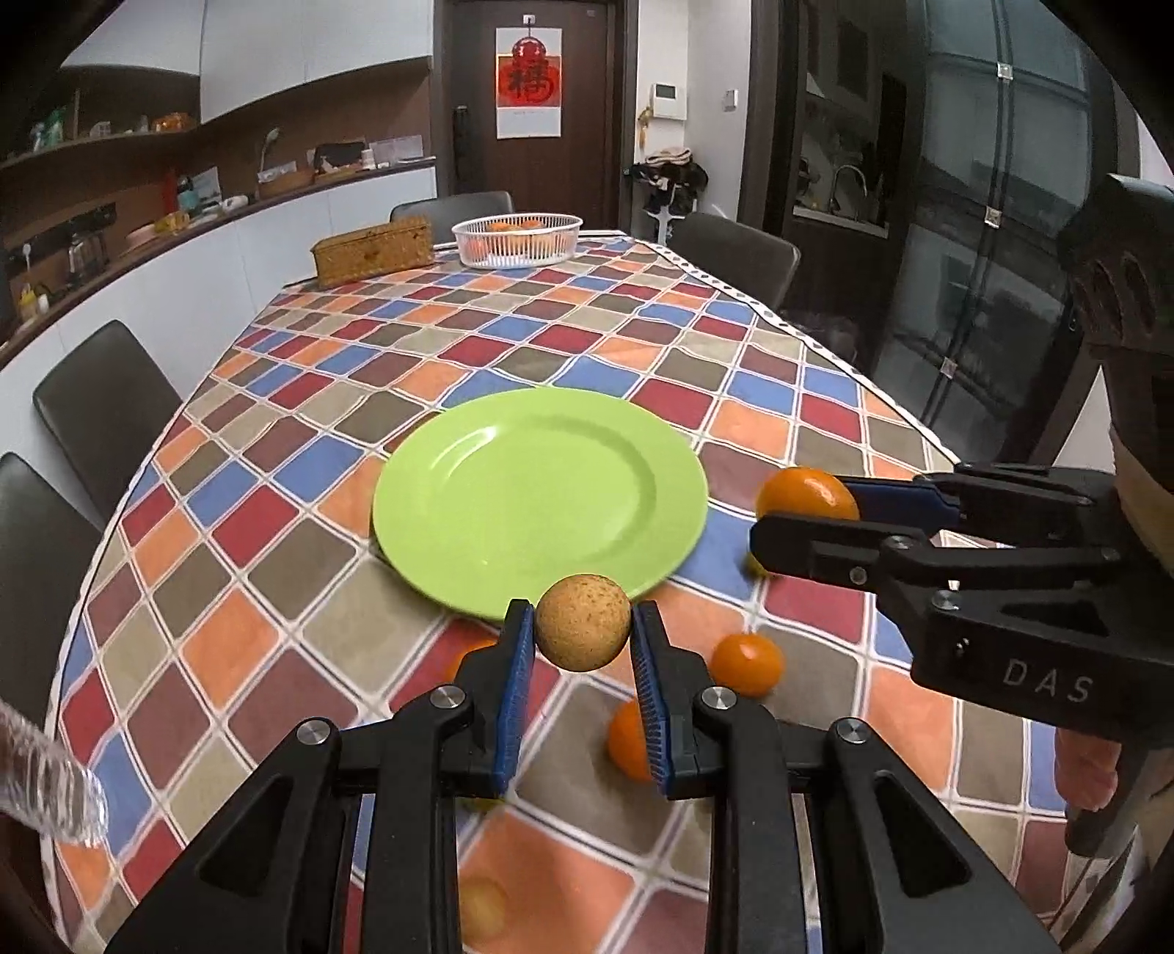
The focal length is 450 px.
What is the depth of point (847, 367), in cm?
47.7
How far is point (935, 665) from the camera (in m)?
0.060
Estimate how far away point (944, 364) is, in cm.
98.7
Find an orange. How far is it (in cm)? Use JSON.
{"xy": [748, 664], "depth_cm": 19.0}
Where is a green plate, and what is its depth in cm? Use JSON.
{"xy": [515, 492], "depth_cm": 30.2}
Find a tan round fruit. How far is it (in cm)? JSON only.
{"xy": [585, 614], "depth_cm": 11.2}
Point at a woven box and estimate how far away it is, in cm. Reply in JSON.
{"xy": [393, 246], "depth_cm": 74.5}
